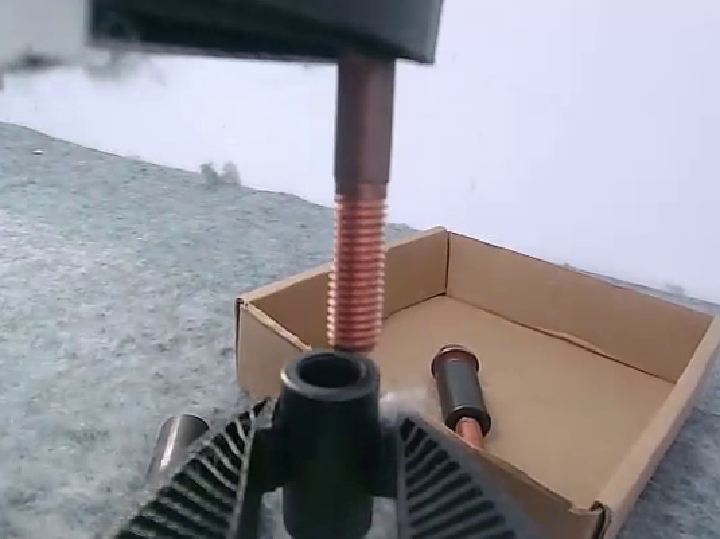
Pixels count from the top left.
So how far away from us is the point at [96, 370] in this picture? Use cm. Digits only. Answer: 27
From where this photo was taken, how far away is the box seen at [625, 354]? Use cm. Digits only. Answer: 30
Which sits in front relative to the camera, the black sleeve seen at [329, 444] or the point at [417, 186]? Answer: black sleeve seen at [329, 444]
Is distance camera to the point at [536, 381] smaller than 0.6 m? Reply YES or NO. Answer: YES
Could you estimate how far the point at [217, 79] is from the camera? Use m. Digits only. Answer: 0.52
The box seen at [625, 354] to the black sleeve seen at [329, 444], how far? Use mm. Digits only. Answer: 234
